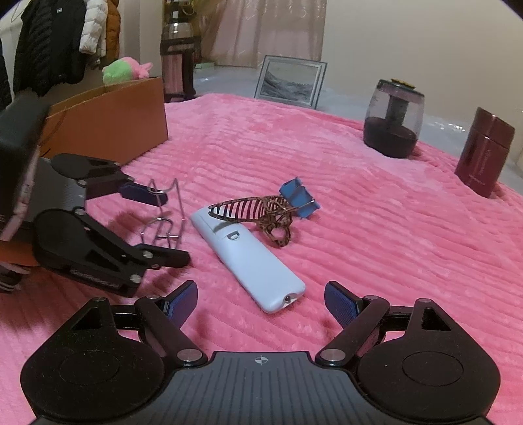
If you measured both the blue clip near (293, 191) and the white remote, which would turn out narrower?
[1] the blue clip
[2] the white remote
1
In image coordinates, must the white remote move up or down to reach the blue clip?
[1] down
[2] up
2
If the robot picked up the cardboard box near (118, 121), which horizontal direction would it need to carry it to reach the white remote?
[1] right
[2] left
1
Moving the cardboard box near (118, 121) toward the blue clip: up or down, as seen in the picture?
[1] up
[2] down
2
Seen from the wrist camera, is moving the blue clip toward the pink bed cover near (398, 230) a move to the right or to the left?
[1] left
[2] right
2
